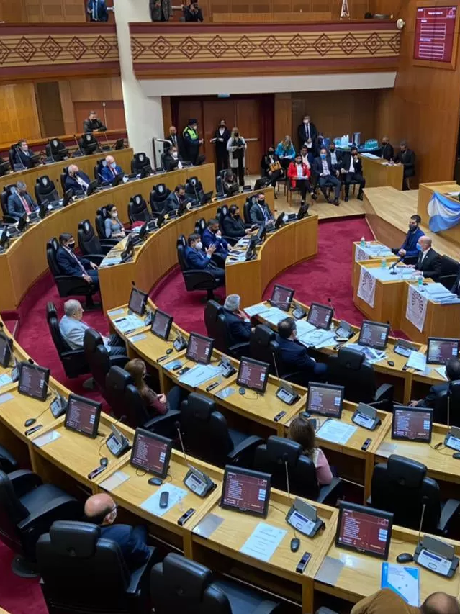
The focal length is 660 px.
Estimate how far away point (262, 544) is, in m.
4.379
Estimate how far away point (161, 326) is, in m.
7.543
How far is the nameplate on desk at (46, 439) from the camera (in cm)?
548.8
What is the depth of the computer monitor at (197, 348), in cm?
697.7
